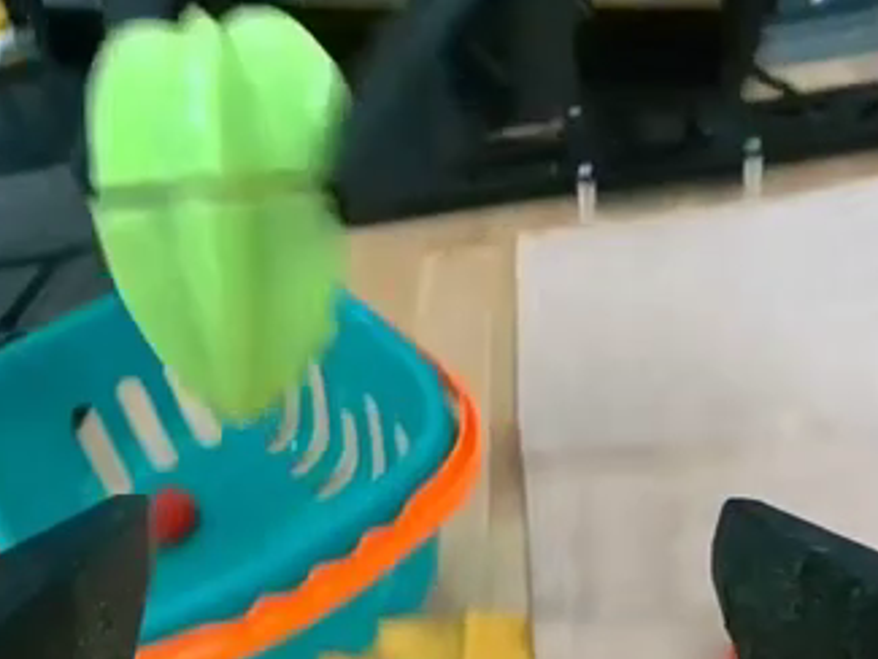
Operator: wondering how long the pale green toy vegetable is
Robot: around 6.8 centimetres
Operator: open gripper how much for the pale green toy vegetable?
Robot: around 4.3 centimetres
Operator: Quick one: depth of the pale green toy vegetable?
Robot: around 14.3 centimetres
